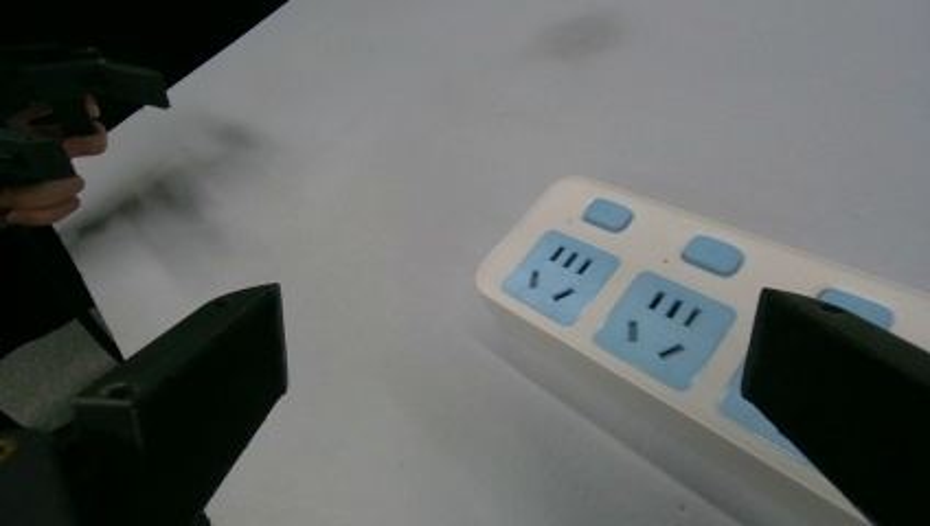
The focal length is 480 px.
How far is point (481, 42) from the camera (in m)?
0.36
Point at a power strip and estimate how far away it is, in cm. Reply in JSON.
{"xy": [621, 281], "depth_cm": 17.1}
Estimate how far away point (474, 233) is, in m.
0.25
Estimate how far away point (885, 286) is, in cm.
14.1
